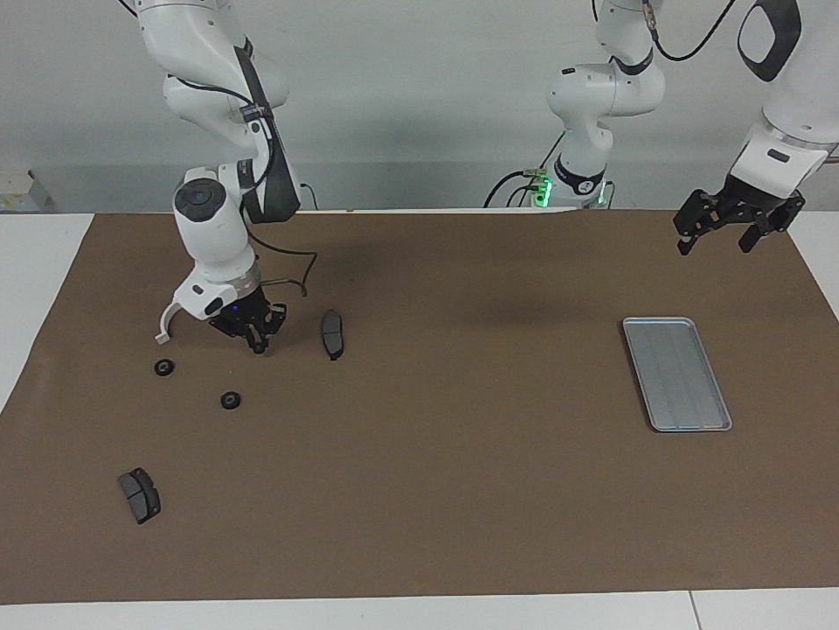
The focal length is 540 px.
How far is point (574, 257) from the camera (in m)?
1.170
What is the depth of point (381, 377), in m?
0.991
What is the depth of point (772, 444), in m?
0.930
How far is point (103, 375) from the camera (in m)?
0.980
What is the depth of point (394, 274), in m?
1.136
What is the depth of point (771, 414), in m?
0.964
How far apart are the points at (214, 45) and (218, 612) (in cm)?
80.6
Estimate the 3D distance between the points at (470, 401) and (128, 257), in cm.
78.6
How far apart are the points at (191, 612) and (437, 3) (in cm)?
150.9
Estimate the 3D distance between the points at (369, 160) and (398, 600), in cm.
148.8
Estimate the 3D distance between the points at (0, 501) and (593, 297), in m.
1.100
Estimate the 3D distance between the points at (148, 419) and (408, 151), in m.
1.284
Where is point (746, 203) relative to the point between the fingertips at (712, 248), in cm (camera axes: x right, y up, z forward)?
-1.8, 4.1, -11.0
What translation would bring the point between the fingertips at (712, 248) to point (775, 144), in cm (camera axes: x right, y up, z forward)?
-3.2, 8.9, -18.4
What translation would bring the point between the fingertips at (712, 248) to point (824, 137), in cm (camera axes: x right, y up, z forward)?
0.5, 9.0, -20.4
